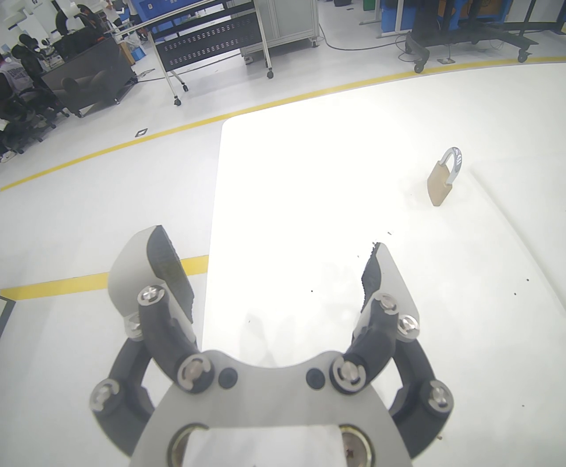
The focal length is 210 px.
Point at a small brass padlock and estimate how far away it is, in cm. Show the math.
Pixel: (439, 184)
Opposite edges: (430, 199), (458, 149)
Apparent size = √((458 − 430)² + (199 − 149)²) = 57 px
Real size ≈ 6.3 cm
Distance from the camera = focal length × real size ÷ apparent size = 210 × 6.3 ÷ 57 = 23.2 cm
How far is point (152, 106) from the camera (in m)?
2.476
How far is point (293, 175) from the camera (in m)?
0.331
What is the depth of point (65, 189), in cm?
187.1
